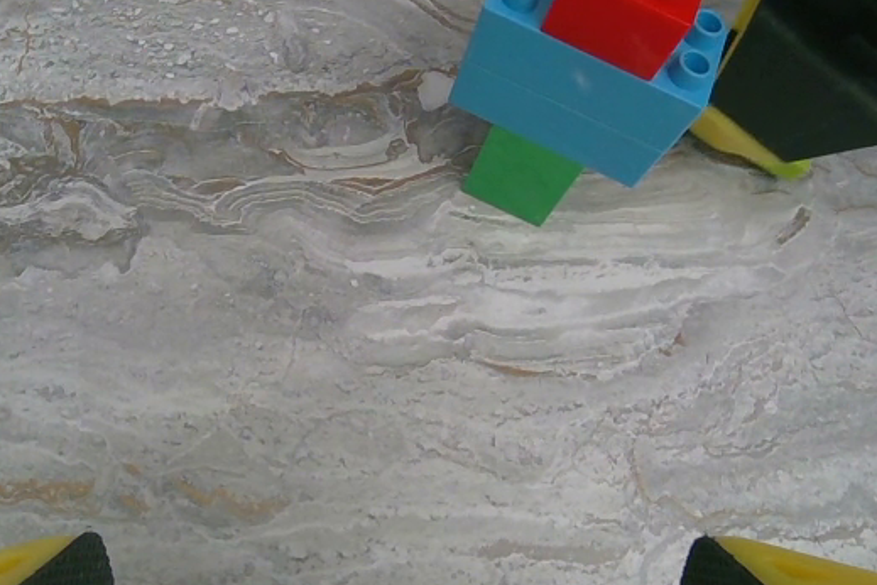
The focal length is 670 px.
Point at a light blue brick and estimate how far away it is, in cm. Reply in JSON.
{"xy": [622, 158], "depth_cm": 19.1}
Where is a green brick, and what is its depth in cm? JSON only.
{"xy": [517, 174], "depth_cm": 22.1}
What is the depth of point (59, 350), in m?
0.20
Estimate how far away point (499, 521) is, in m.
0.20
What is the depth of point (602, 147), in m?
0.19
